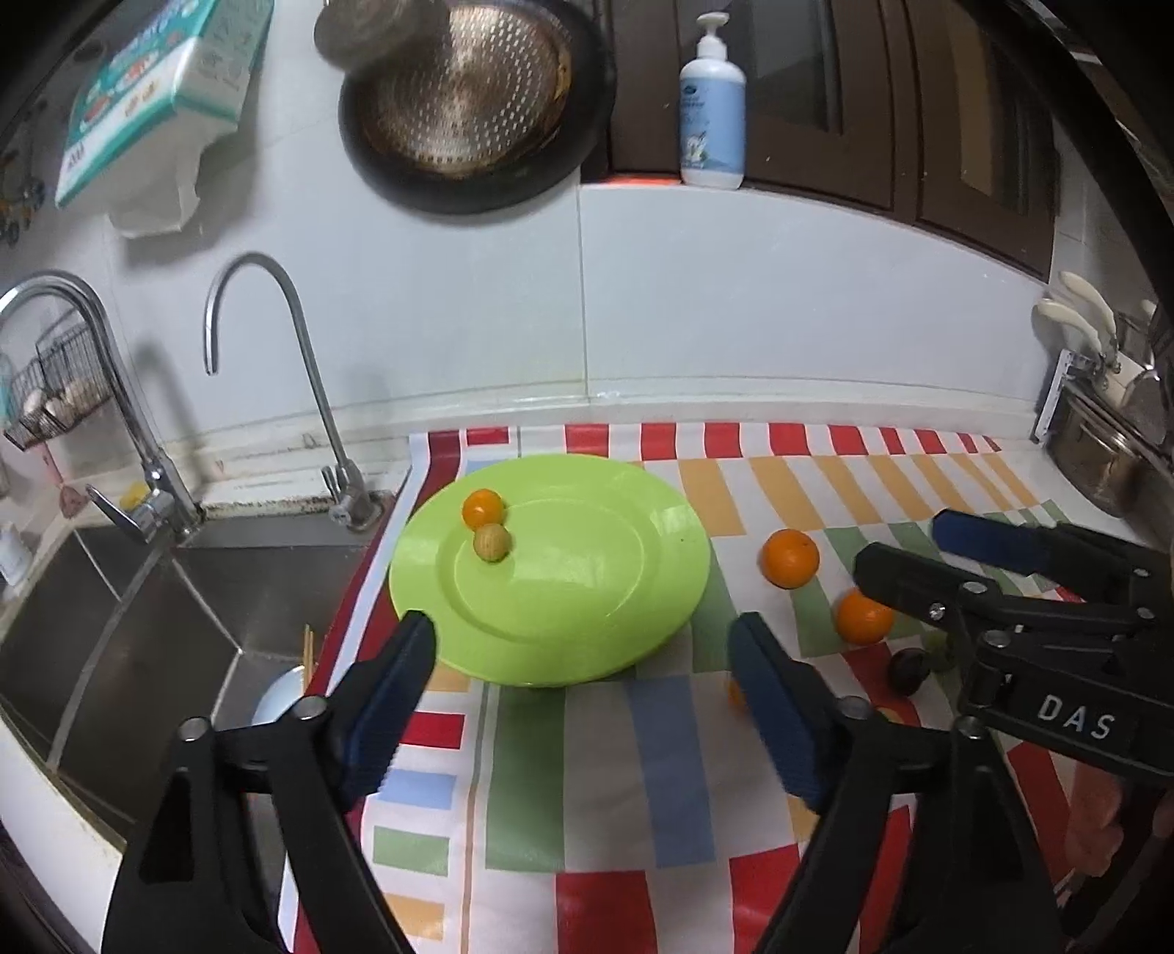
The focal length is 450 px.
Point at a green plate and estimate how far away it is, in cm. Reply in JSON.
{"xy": [605, 571], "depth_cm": 30.2}
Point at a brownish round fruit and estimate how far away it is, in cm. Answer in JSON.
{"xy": [789, 561], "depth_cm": 26.9}
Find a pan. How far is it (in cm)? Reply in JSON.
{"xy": [450, 124], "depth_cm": 23.5}
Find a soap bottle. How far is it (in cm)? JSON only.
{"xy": [723, 170], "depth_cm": 30.4}
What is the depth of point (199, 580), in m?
0.39
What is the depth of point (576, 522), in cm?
34.2
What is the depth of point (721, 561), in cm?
31.0
